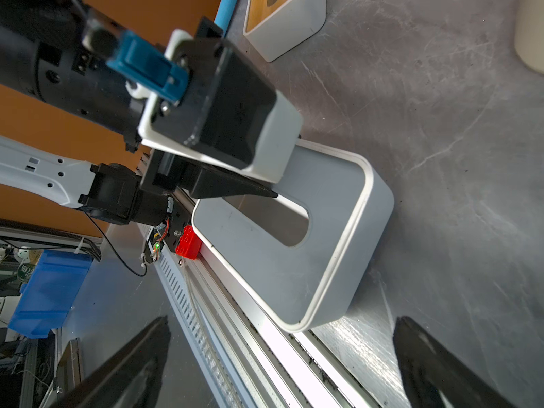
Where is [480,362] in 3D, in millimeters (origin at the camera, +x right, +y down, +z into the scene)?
(141, 100, 150)

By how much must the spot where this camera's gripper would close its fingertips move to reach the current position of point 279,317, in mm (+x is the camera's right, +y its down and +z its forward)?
(1, 30, 75)

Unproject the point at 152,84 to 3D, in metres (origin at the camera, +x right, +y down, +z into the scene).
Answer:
(-0.034, -0.032, 0.066)

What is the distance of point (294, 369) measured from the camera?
9.07 inches

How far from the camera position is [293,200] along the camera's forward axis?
187 mm

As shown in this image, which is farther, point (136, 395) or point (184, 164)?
point (184, 164)

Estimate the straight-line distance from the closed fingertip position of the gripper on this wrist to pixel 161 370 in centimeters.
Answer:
5.0

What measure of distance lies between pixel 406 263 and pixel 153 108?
208 millimetres

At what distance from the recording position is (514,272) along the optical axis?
150 mm

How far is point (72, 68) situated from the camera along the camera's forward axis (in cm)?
11.9

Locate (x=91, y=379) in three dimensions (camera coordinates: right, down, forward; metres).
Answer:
(-0.049, 0.044, 0.065)

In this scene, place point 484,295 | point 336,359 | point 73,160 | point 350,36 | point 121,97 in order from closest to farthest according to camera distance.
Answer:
point 121,97
point 484,295
point 336,359
point 350,36
point 73,160

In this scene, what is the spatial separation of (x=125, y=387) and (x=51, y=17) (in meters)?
0.151

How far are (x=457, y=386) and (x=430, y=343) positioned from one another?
13 millimetres

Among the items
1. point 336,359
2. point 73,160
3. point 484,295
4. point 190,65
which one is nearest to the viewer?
point 190,65

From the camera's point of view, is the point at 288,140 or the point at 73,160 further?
the point at 73,160

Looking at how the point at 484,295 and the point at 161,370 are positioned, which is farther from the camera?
the point at 484,295

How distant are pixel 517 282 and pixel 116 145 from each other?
825 millimetres

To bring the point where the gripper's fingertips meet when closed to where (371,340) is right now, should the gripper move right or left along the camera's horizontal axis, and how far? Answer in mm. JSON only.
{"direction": "right", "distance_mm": 80}

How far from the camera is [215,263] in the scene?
0.356 meters

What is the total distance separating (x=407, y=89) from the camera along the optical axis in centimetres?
23.3

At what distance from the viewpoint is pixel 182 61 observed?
7.4 cm

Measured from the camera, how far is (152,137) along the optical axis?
0.084 meters

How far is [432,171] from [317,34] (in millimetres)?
279

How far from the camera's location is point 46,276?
0.646 metres

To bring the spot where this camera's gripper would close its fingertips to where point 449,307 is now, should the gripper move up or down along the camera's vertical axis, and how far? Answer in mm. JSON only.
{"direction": "down", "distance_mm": 24}

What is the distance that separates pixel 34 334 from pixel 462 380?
993 millimetres
